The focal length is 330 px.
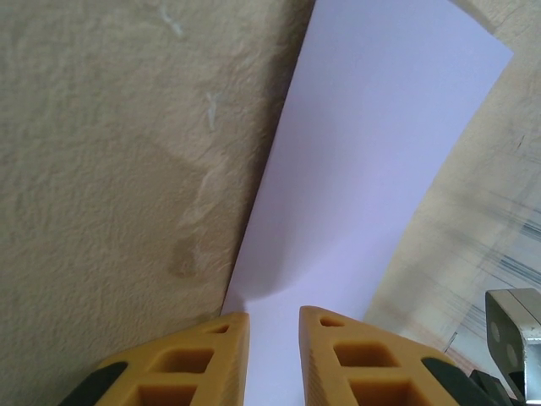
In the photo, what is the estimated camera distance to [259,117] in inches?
2.48

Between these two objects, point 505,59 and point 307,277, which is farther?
point 505,59

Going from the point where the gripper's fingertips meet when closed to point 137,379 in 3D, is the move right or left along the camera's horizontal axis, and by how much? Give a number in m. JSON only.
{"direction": "left", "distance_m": 0.024}

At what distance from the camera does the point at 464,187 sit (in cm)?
18.3

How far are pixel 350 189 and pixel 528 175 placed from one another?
317mm

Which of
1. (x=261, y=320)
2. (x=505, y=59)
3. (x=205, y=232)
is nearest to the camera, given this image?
(x=205, y=232)

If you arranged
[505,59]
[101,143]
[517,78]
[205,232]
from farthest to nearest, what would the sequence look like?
[517,78] → [505,59] → [205,232] → [101,143]

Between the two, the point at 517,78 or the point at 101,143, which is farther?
the point at 517,78

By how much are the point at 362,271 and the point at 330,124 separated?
8.1 centimetres

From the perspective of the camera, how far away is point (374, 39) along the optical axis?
74 millimetres

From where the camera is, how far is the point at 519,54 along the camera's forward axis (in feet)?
0.465

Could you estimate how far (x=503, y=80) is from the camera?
0.143m

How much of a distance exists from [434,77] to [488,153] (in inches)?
4.27

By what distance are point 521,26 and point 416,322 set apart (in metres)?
0.241

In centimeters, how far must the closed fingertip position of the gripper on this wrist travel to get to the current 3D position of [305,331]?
1.9

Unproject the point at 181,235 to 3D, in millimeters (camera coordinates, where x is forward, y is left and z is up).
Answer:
(64, 17, -7)

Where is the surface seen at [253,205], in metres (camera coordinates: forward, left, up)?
(0.074, 0.003, -0.001)

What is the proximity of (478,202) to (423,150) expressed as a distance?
0.137m

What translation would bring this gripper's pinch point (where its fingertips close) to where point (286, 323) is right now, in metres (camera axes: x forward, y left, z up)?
(0.020, -0.006, -0.008)

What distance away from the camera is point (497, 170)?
217 millimetres

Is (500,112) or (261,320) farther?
(500,112)

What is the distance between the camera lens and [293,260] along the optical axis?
0.097m

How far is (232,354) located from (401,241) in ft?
0.370

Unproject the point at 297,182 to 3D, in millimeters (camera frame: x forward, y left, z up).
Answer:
(81, -8, 5)

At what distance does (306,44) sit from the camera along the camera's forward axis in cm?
6.2

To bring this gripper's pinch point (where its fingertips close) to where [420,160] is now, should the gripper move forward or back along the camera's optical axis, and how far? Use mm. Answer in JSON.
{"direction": "forward", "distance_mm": 31}

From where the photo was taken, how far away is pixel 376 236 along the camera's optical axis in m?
0.130
